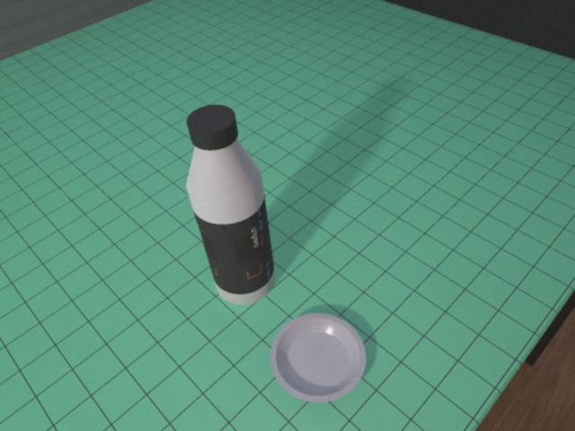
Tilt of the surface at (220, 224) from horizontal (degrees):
89 degrees
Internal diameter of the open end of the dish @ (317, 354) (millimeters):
61 mm
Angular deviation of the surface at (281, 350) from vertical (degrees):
42 degrees
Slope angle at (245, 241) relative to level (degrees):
90 degrees
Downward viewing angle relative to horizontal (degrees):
47 degrees
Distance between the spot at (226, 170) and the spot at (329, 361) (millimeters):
162 mm
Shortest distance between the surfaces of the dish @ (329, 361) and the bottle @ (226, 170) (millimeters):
37 mm
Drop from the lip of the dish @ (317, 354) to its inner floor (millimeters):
8 mm
